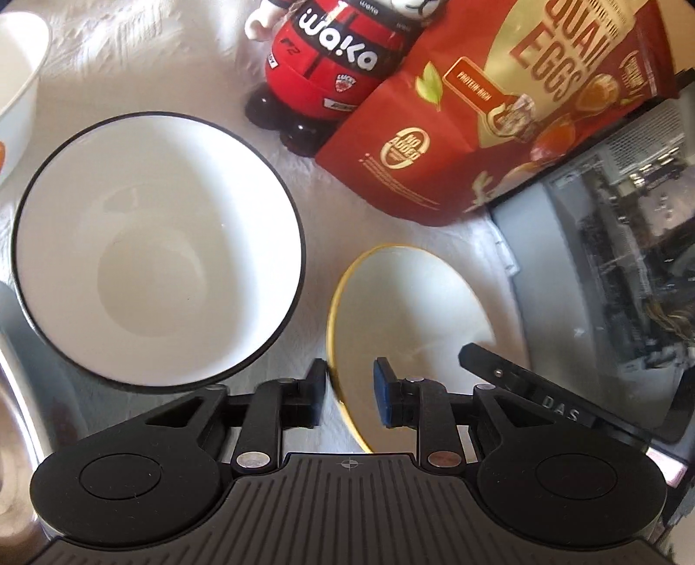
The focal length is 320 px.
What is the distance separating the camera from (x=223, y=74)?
0.777 ft

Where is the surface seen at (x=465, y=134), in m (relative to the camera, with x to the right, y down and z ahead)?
(0.090, -0.115, 0.219)

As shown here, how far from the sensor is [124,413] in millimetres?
135

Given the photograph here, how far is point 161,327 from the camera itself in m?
0.166

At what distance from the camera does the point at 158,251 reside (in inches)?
7.05

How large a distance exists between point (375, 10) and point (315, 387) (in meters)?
0.218

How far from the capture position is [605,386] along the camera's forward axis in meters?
0.233

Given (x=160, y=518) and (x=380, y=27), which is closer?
(x=160, y=518)

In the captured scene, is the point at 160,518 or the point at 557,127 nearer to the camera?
the point at 160,518

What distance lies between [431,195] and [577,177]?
25.7cm

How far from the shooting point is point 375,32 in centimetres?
16.8

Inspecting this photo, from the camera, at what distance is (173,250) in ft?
0.608

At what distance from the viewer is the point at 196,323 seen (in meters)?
0.180

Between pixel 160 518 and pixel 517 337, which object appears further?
pixel 517 337

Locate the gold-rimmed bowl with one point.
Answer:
(412, 313)

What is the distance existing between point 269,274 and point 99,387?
0.118 metres

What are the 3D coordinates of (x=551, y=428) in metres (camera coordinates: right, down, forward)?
(0.050, 0.036, 0.063)

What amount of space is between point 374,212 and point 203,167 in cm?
18.6
